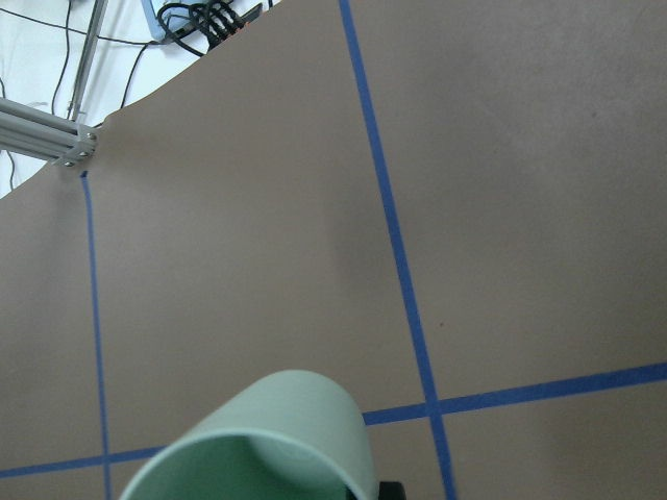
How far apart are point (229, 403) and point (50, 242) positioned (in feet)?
1.659

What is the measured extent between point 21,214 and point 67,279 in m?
0.136

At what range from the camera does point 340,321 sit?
0.394 metres

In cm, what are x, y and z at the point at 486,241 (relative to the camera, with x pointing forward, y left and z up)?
(35.3, -11.2, 0.5)

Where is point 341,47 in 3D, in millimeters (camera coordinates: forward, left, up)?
(435, -7, 182)

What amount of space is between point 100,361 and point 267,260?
8.97 inches

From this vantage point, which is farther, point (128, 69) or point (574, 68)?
point (128, 69)

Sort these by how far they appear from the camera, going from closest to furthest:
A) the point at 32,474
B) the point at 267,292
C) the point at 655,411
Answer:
1. the point at 655,411
2. the point at 267,292
3. the point at 32,474

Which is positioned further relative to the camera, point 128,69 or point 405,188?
point 128,69

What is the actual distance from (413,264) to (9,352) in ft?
1.667

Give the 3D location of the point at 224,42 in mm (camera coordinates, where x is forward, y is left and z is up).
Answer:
(502, 114, 215)

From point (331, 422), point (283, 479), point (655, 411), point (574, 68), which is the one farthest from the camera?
point (574, 68)

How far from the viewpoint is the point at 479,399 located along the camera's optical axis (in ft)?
1.108

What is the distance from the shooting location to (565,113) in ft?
1.121

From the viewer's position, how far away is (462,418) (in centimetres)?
34.1

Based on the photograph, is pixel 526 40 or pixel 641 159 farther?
pixel 526 40

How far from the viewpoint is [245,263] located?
0.445 m

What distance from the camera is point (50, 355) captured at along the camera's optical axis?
54.4 centimetres

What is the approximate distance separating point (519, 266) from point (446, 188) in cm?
8.1

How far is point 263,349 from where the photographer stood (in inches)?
16.62

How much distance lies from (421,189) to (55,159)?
0.460 meters

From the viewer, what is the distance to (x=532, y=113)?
0.352 metres

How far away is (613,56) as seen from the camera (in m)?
0.333
